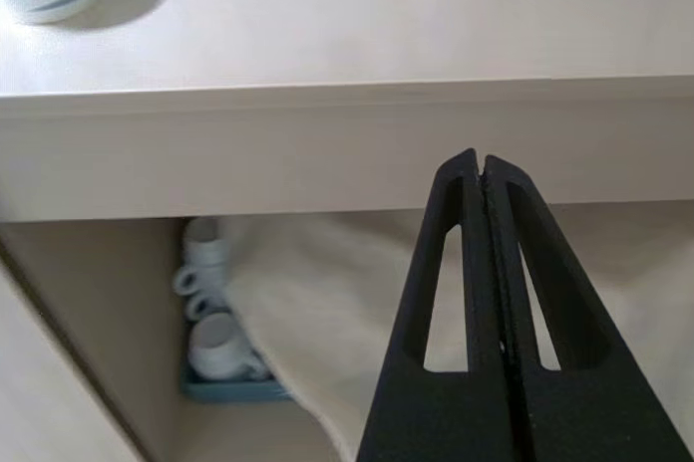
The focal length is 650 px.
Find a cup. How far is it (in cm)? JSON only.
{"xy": [221, 355], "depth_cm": 72.9}
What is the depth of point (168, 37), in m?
0.41
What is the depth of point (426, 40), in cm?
39.7
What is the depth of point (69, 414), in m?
0.59
